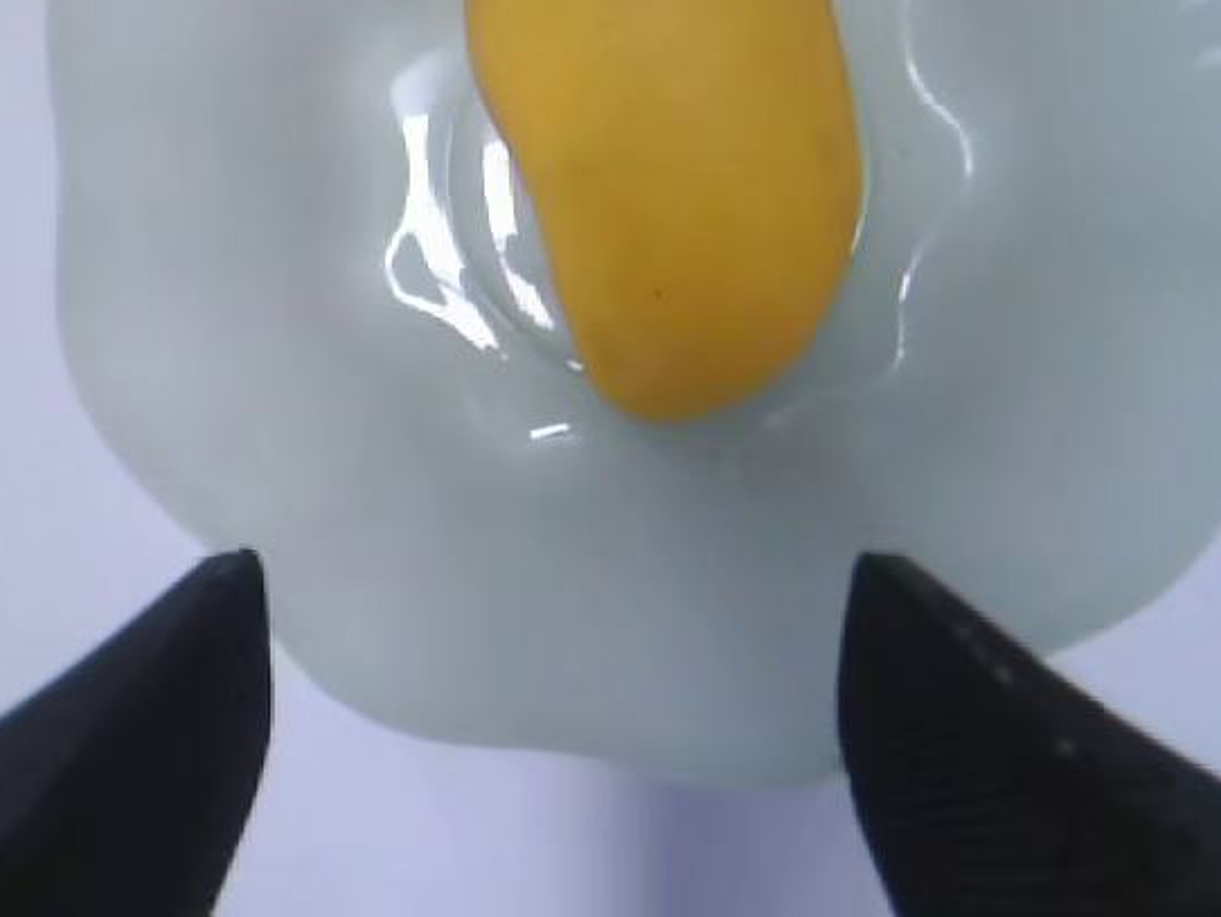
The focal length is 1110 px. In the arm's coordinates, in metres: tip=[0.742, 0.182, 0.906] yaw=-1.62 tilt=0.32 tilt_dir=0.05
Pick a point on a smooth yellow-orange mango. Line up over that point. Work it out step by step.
Smooth yellow-orange mango: pixel (658, 66)
Where the gripper would land: (561, 475)
Gap right in the image ~ 0.016 m
Gap up in the image ~ 0.078 m
Image right, in the arm's axes = (cos(yaw), sin(yaw)) = (cos(-1.62), sin(-1.62)) = (-0.049, -0.999)
Image up, in the arm's axes = (-sin(yaw), cos(yaw)) = (0.999, -0.049)
Move = gap right * image right + gap up * image up = 0.016 * (-0.049, -0.999) + 0.078 * (0.999, -0.049) = (0.077, -0.020) m
New position = tip + move = (0.742, 0.182) + (0.077, -0.020) = (0.819, 0.162) m
Distance to move = sqrt(0.077**2 + (-0.020)**2) = 0.080 m
Lined up before the move (within 0.02 m)? 0.080 >= 0.02, so no
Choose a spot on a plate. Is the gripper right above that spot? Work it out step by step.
Plate: pixel (318, 343)
Where the gripper would land: (561, 475)
Gap right in the image ~ -0.049 m
Gap up in the image ~ 0.029 m
Image right, in the arm's axes = (cos(yaw), sin(yaw)) = (cos(-1.62), sin(-1.62)) = (-0.049, -0.999)
Image up, in the arm's axes = (-sin(yaw), cos(yaw)) = (0.999, -0.049)
Move = gap right * image right + gap up * image up = -0.049 * (-0.049, -0.999) + 0.029 * (0.999, -0.049) = (0.031, 0.048) m
New position = tip + move = (0.742, 0.182) + (0.031, 0.048) = (0.773, 0.230) m
Distance to move = sqrt(0.031**2 + 0.048**2) = 0.057 m
Lined up (within 0.02 m)? 0.057 >= 0.02, so no
